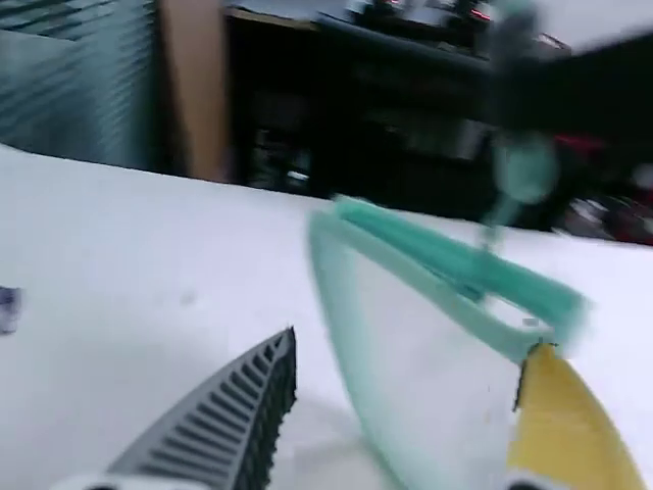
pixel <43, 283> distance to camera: 435 mm
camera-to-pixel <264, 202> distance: 597 mm
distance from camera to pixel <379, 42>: 565 mm
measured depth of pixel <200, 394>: 99 mm
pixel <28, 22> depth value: 707 mm
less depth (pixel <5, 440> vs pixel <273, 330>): Pixel <5, 440>
